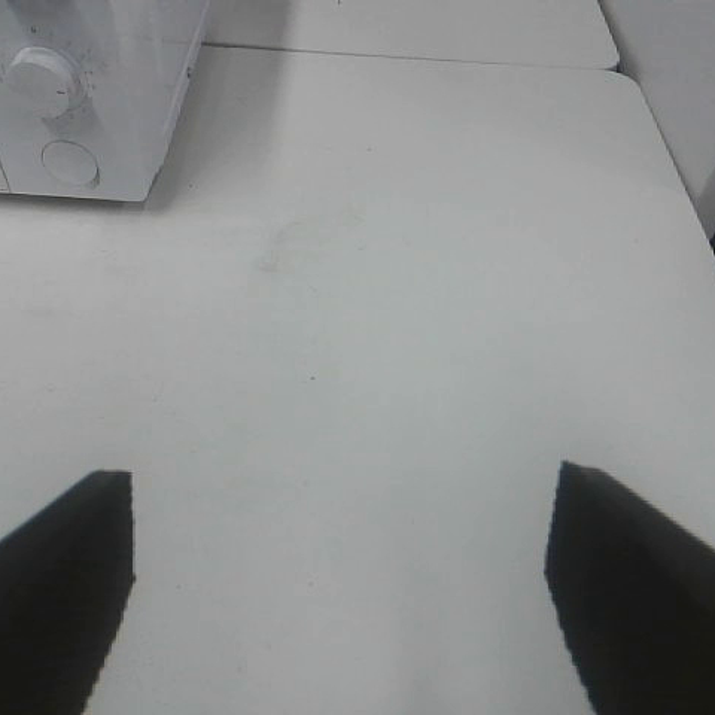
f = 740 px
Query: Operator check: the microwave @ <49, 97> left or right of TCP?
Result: Left!
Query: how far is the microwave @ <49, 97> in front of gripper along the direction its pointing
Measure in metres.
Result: About 0.357 m, forward only.
